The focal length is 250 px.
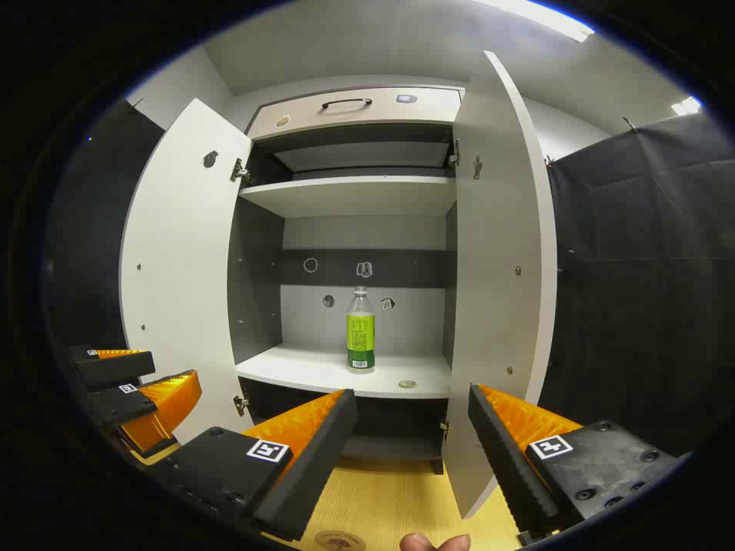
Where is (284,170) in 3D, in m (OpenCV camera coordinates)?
(-0.266, -0.360, 0.657)

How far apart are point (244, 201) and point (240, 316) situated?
11.75 inches

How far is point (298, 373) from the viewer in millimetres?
483

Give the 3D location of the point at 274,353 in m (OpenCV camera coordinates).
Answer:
(-0.264, 0.237, 0.612)

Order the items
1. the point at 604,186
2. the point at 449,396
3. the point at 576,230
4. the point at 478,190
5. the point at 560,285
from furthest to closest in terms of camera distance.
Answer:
the point at 560,285 → the point at 576,230 → the point at 604,186 → the point at 449,396 → the point at 478,190

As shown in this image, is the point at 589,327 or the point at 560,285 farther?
the point at 560,285

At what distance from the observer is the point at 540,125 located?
1175 mm

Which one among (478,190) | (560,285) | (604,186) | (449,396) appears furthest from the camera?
(560,285)

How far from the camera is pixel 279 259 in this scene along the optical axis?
730mm

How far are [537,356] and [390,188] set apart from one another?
43.1 centimetres

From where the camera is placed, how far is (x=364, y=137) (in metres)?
0.490

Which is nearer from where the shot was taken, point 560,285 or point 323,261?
point 323,261

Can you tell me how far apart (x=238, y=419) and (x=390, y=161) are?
2.796 feet

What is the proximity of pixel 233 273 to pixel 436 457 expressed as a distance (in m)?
0.648

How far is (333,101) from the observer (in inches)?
16.66

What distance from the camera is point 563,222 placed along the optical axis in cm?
83.5

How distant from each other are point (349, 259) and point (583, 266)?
0.920 meters

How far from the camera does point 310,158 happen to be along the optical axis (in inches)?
24.29

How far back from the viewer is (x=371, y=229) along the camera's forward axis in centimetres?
70.4

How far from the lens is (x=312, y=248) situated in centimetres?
72.4

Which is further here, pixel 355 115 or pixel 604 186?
pixel 604 186

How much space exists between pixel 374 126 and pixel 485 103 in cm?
28.7

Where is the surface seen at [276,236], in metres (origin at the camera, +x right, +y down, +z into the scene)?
(-0.277, -0.133, 0.691)
